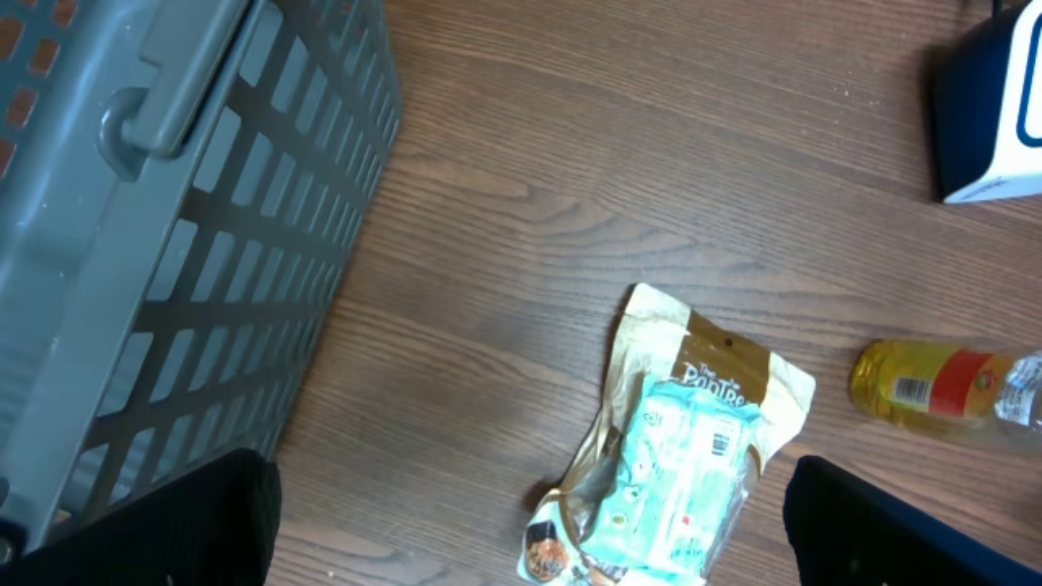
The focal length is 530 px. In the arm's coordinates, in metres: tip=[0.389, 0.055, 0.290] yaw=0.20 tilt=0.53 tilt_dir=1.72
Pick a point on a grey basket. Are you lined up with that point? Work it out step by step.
Grey basket: pixel (201, 259)
Spot straight below the gripper: (509, 369)
Gap right in the image ≈ -0.109 m
Gap up in the image ≈ 0.051 m
Image right, in the arm's axes = (cos(yaw), sin(yaw)) = (cos(0.20), sin(0.20)) = (0.980, 0.199)
Image up, in the arm's axes = (-sin(yaw), cos(yaw)) = (-0.199, 0.980)
Move = gap right × image right + gap up × image up = -0.109 × (0.980, 0.199) + 0.051 × (-0.199, 0.980) = (-0.117, 0.028) m
Target = tip + move = (0.389, 0.055) + (-0.117, 0.028) = (0.272, 0.083) m
Distance to move = √((-0.117)² + 0.028²) = 0.120 m
Lined up (within 0.02 m)? 0.120 ≥ 0.02, so no
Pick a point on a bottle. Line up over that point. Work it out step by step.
Bottle: pixel (950, 391)
Spot straight below the gripper: (509, 369)
Gap right in the image ≈ 0.263 m
Gap up in the image ≈ -0.006 m
Image right, in the arm's axes = (cos(yaw), sin(yaw)) = (cos(0.20), sin(0.20)) = (0.980, 0.199)
Image up, in the arm's axes = (-sin(yaw), cos(yaw)) = (-0.199, 0.980)
Move = gap right × image right + gap up × image up = 0.263 × (0.980, 0.199) + (-0.006) × (-0.199, 0.980) = (0.259, 0.046) m
Target = tip + move = (0.389, 0.055) + (0.259, 0.046) = (0.648, 0.101) m
Distance to move = √(0.259² + 0.046²) = 0.263 m
Lined up before the move (within 0.02 m)? 0.263 ≥ 0.02, so no
